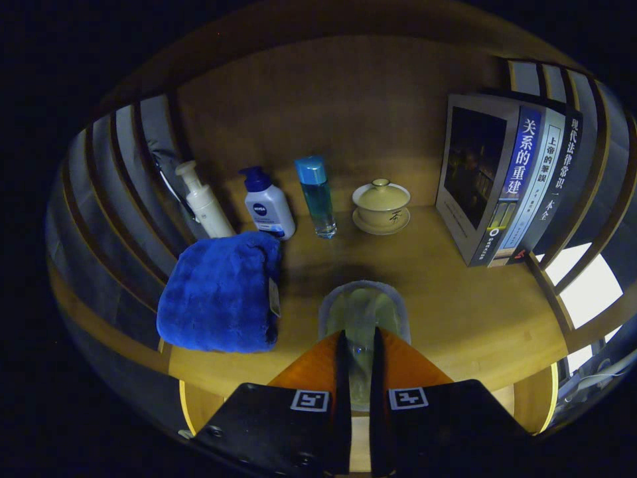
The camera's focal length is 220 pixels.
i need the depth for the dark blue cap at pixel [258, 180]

11.2 in

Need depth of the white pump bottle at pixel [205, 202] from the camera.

12.0 in

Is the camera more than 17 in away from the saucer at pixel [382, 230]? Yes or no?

no

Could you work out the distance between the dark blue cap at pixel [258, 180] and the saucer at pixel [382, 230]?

7.7 in

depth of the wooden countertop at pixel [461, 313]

7.7 in

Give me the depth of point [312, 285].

11.0 in

